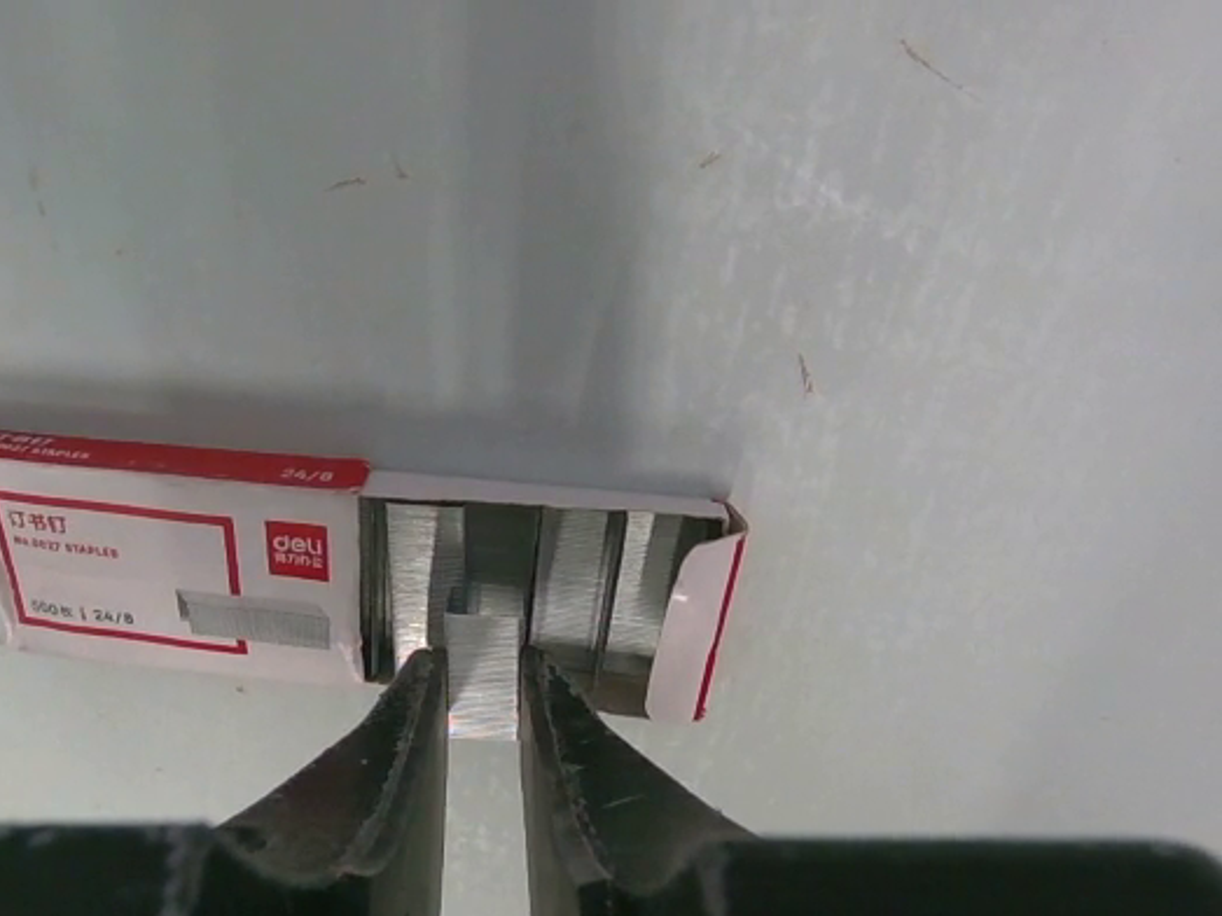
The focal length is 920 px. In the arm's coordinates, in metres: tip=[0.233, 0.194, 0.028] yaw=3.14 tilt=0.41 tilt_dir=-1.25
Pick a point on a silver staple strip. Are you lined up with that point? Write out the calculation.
Silver staple strip: pixel (482, 636)
Where the gripper would land: (489, 650)
Offset right in the image ≈ -0.001 m
Offset up in the image ≈ 0.003 m
Image right, in the arm's axes = (cos(yaw), sin(yaw)) = (cos(3.14), sin(3.14)) = (-1.000, 0.002)
Image up, in the arm's axes = (-sin(yaw), cos(yaw)) = (-0.002, -1.000)
Move = offset right × image right + offset up × image up = -0.001 × (-1.000, 0.002) + 0.003 × (-0.002, -1.000) = (0.001, -0.003) m
New position = tip + move = (0.233, 0.194) + (0.001, -0.003) = (0.234, 0.191) m
Length of the move = √(0.001² + (-0.003)²) = 0.003 m
Lined up (within 0.02 m)? 0.003 < 0.02, so yes
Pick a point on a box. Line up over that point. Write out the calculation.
Box: pixel (155, 568)
Where the gripper would land: (489, 650)
Offset right in the image ≈ -0.054 m
Offset up in the image ≈ 0.016 m
Image right, in the arm's axes = (cos(yaw), sin(yaw)) = (cos(3.14), sin(3.14)) = (-1.000, 0.002)
Image up, in the arm's axes = (-sin(yaw), cos(yaw)) = (-0.002, -1.000)
Move = offset right × image right + offset up × image up = -0.054 × (-1.000, 0.002) + 0.016 × (-0.002, -1.000) = (0.054, -0.016) m
New position = tip + move = (0.233, 0.194) + (0.054, -0.016) = (0.287, 0.178) m
Length of the move = √(0.054² + (-0.016)²) = 0.056 m
Lined up before the move (within 0.02 m)? 0.056 ≥ 0.02, so no
